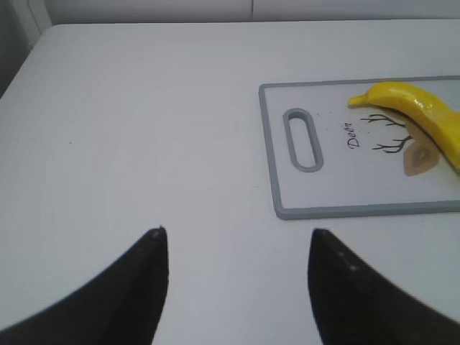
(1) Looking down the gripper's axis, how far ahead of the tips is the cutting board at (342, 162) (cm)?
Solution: 30.5 cm
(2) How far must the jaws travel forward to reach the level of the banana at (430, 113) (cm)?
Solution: 33.7 cm
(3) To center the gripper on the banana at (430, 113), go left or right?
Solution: right
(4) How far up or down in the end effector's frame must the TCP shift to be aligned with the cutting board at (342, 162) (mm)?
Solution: down by 79 mm
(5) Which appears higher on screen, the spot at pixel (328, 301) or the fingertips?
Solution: the fingertips
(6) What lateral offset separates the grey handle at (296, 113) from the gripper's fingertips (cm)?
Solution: right by 8.5 cm
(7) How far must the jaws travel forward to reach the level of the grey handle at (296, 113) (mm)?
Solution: 382 mm
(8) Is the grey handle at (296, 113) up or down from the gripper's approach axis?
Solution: down
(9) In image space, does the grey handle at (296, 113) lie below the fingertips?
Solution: no
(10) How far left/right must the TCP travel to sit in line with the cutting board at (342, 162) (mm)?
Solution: right by 132 mm
